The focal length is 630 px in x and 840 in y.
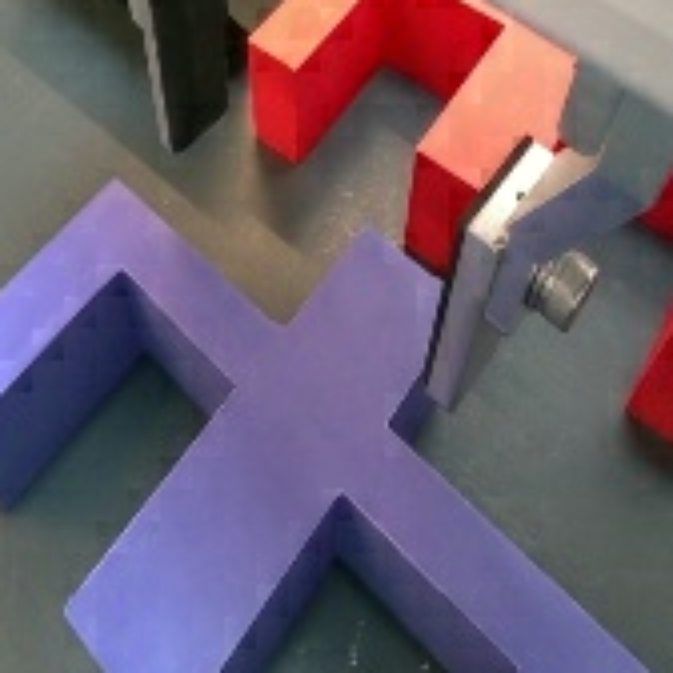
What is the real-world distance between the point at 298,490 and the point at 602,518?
83 mm

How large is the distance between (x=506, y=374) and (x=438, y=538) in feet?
0.21

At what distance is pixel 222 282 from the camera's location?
0.16m

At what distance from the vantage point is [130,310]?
0.553 feet

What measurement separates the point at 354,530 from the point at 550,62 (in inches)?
4.91

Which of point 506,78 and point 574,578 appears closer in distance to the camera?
point 574,578

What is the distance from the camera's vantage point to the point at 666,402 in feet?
0.55

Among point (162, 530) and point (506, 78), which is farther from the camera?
point (506, 78)

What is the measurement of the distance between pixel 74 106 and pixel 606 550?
0.684 feet

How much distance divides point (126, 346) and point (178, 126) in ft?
0.17

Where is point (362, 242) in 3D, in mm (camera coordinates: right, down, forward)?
(6, -18, 164)

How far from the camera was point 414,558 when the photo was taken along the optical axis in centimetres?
12.8

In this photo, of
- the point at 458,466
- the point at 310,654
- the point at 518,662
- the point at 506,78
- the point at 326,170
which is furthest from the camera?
the point at 326,170

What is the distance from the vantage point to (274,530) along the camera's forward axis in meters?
0.13

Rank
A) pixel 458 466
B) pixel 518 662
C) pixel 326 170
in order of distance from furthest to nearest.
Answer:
pixel 326 170 → pixel 458 466 → pixel 518 662

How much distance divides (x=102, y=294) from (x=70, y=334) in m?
0.01

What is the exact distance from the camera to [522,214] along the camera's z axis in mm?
111

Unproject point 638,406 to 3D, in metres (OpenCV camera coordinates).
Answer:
(0.081, 0.014, 0.175)

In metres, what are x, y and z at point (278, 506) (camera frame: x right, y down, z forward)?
(-0.012, 0.027, 0.132)

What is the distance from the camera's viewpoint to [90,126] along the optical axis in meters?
0.22

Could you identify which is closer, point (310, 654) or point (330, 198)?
point (310, 654)

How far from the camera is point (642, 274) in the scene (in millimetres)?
200

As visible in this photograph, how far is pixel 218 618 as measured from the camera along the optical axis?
0.12 m
